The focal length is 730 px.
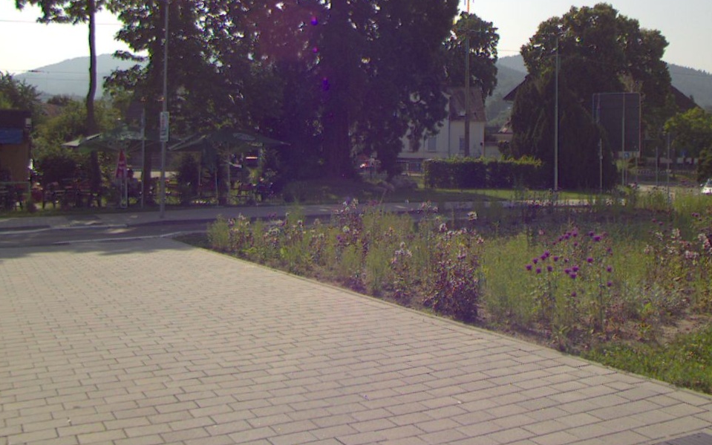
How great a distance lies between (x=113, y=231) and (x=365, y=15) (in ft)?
93.7

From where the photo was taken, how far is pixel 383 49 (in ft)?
130

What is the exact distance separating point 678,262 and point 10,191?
23006 mm

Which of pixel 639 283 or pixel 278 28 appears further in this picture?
pixel 278 28

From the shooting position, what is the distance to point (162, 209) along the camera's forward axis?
21.6 metres

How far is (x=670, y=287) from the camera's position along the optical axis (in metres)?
7.53

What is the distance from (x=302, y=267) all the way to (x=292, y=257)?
1376 mm

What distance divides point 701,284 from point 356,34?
102ft

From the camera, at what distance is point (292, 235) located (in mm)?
12525

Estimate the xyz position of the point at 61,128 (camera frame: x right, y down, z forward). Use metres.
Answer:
(-14.01, -4.27, 34.08)

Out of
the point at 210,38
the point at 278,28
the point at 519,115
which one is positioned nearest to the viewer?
the point at 210,38

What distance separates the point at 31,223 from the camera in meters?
19.3

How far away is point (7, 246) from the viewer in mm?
13281

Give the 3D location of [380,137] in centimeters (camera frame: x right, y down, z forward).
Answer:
(133, -453, 4059)

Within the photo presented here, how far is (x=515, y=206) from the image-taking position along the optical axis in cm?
1704

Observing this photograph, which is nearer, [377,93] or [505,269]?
[505,269]

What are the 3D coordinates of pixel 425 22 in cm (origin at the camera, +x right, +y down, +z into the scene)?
(389, -1077, 4029)

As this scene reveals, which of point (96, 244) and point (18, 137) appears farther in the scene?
point (18, 137)

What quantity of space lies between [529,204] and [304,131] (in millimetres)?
26631

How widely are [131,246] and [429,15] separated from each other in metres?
31.2

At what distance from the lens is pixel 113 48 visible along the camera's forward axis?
103 ft

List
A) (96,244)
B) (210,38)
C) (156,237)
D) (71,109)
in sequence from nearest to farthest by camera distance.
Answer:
(96,244) → (156,237) → (210,38) → (71,109)

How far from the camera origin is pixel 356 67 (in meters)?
38.3
